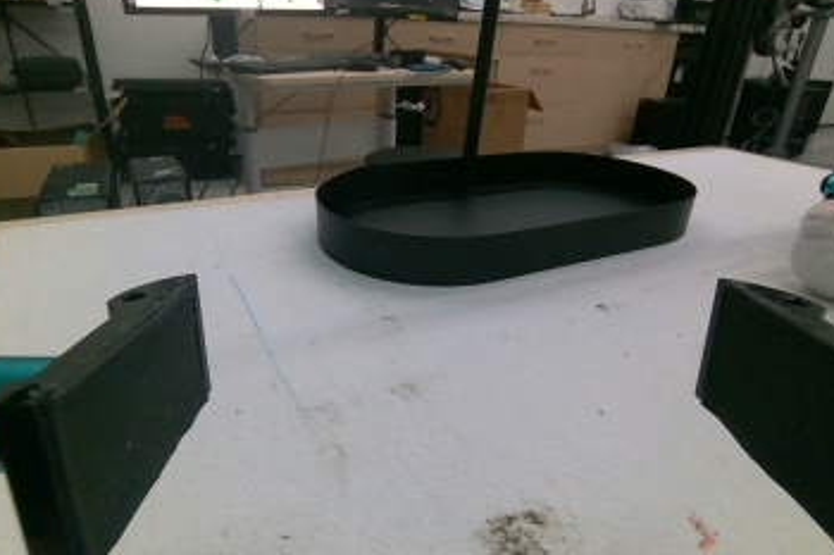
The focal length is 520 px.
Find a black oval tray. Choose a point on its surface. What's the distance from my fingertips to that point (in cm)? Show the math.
Where the fingertips would meet: at (444, 303), depth: about 11.4 cm
Black oval tray: at (465, 237), depth: about 28.0 cm
Ahead = object depth - fingertip depth = 28.0 - 11.4 = 16.6 cm
Right of the fingertips: about 2.6 cm
Down from the fingertips: about -2.5 cm
Straight-line distance = sqrt(ahead^2 + right^2 + down^2) = sqrt(16.6^2 + 2.6^2 + (-2.5)^2) = 17.0 cm
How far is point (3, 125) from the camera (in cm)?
247.9
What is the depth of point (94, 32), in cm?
252.0
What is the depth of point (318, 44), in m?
2.349
